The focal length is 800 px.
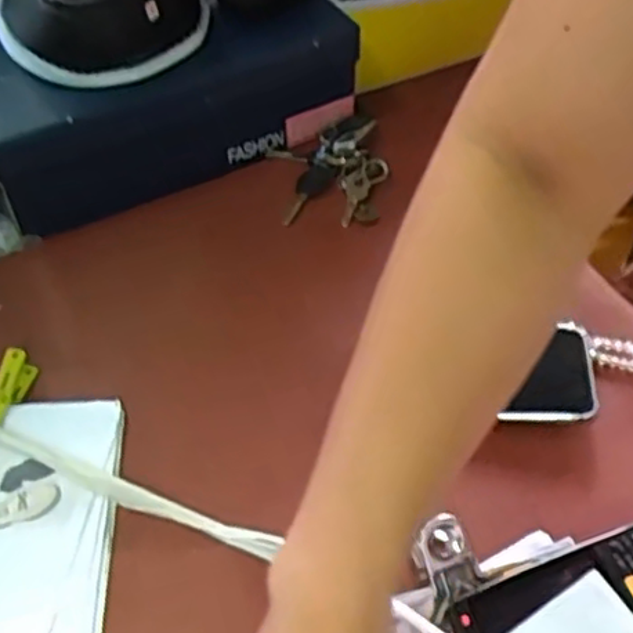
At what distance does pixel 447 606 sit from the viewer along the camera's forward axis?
1.503ft

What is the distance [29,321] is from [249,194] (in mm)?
206

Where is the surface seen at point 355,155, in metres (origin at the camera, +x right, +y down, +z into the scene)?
(0.034, -0.140, 0.687)

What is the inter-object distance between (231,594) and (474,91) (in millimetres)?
323

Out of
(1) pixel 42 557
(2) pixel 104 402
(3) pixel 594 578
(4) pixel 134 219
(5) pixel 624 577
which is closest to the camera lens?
(3) pixel 594 578

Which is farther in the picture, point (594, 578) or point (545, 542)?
point (545, 542)

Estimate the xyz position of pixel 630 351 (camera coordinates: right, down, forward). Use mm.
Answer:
(223, 25, 564)

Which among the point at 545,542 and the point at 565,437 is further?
the point at 565,437

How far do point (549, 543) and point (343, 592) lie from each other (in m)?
0.19

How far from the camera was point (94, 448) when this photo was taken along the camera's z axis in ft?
1.77

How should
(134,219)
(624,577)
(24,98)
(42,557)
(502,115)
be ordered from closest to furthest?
(502,115) < (624,577) < (42,557) < (24,98) < (134,219)

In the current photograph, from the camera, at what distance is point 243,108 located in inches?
26.70

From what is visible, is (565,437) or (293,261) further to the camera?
(293,261)

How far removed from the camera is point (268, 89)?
2.214ft

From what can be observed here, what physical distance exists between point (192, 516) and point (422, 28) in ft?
1.68

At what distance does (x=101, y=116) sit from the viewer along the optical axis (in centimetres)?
61.7

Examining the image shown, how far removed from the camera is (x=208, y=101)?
0.66 meters

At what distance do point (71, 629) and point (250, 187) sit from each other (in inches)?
14.68

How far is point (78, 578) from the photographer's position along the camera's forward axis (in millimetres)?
494

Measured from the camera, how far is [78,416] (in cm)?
55.4

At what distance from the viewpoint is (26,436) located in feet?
1.78

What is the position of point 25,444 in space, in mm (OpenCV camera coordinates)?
(-192, 84, 541)

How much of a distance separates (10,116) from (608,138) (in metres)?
0.47
